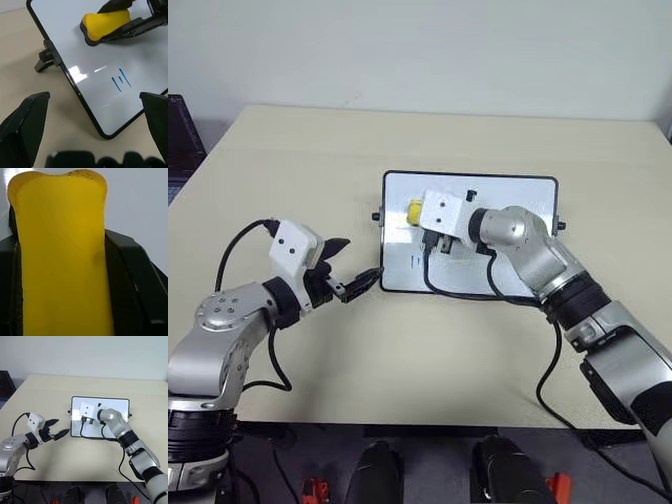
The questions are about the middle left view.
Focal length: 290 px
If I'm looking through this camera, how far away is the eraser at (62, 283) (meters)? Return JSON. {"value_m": 0.087}
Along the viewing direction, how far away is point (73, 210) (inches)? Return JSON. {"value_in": 3.7}
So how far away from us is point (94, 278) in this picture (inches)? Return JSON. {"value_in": 3.5}
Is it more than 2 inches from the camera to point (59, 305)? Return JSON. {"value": true}
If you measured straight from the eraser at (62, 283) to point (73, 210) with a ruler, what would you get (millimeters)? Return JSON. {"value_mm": 24}
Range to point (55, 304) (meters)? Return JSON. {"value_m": 0.085}
